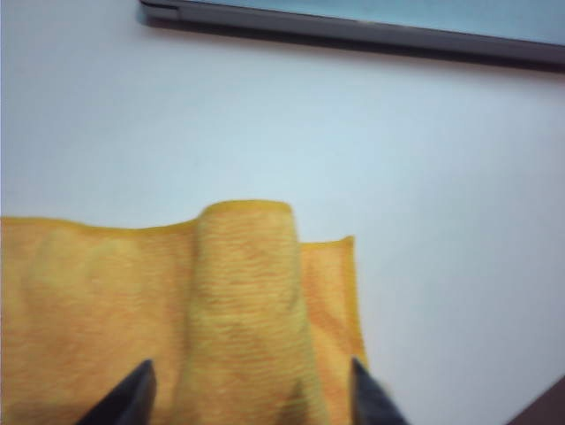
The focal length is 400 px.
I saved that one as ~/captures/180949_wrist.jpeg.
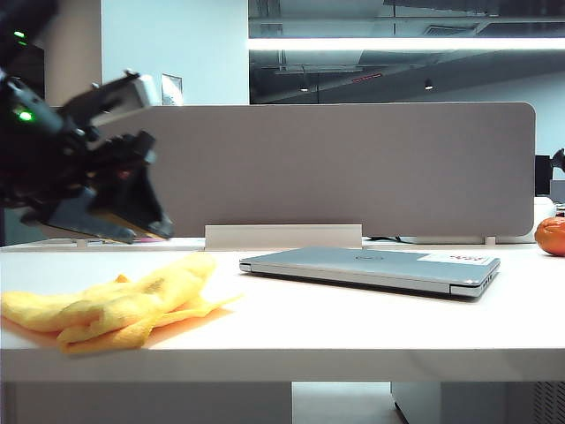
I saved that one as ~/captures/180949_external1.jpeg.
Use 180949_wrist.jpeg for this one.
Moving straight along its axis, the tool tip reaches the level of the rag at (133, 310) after 6 centimetres.
